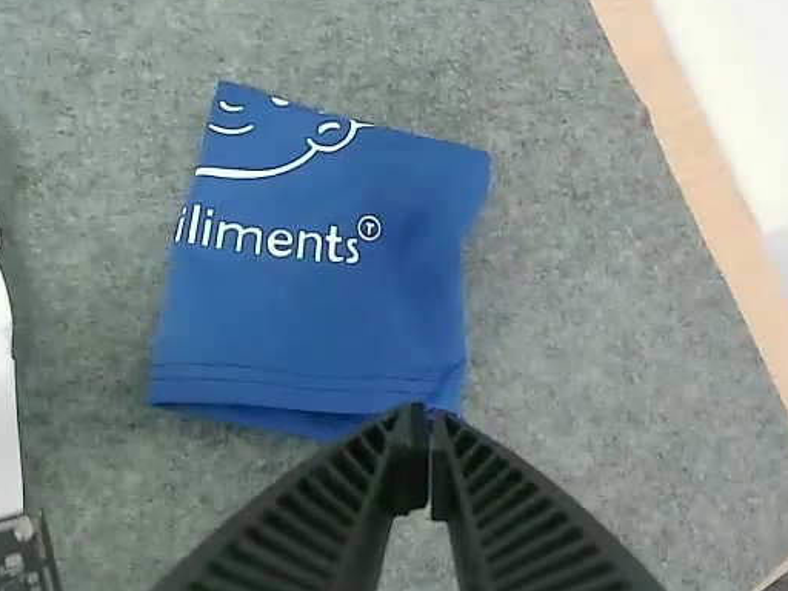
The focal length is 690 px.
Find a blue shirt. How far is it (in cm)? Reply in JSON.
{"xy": [311, 317], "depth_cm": 30.9}
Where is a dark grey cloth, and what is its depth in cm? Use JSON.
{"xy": [619, 373], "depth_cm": 39.2}
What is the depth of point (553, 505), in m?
0.10
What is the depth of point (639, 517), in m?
0.37
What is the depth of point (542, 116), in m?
0.42
